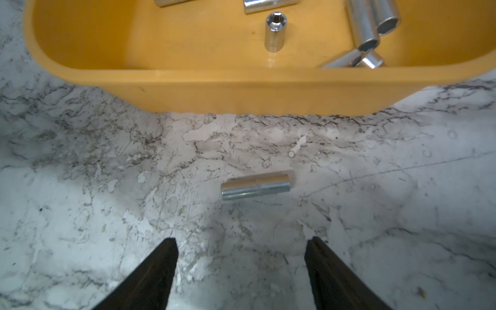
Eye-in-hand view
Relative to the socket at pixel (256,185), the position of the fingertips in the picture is lower.
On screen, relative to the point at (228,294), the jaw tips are higher.
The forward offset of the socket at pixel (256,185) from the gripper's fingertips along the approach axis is 4 centimetres.
